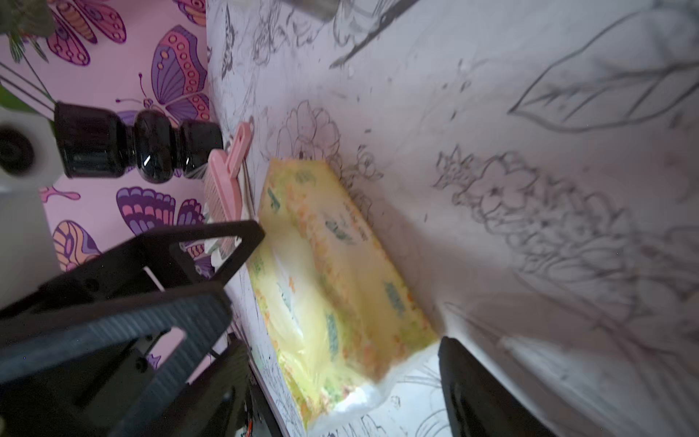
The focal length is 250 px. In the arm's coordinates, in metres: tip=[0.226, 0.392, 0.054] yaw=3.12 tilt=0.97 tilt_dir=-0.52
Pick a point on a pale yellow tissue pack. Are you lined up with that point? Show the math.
Pale yellow tissue pack: at (348, 325)
Where the gripper would land if it went straight down: (357, 348)
Error right in the picture ≈ -0.006 m
Error up in the picture ≈ 0.006 m
Picture right, in the arm's axes = (cos(yaw), sin(yaw)) = (cos(3.12), sin(3.12)) = (-1.000, 0.022)
Picture up, in the arm's axes = (-sin(yaw), cos(yaw)) = (-0.022, -1.000)
Move = error right × picture right + error up × picture up = -0.006 × (-1.000, 0.022) + 0.006 × (-0.022, -1.000) = (0.006, -0.006) m
New position = tip + move = (0.226, 0.392) + (0.006, -0.006) = (0.232, 0.386) m
Distance to move = √(0.006² + (-0.006)²) = 0.008 m
Lined up (within 0.02 m)? 0.008 < 0.02, so yes
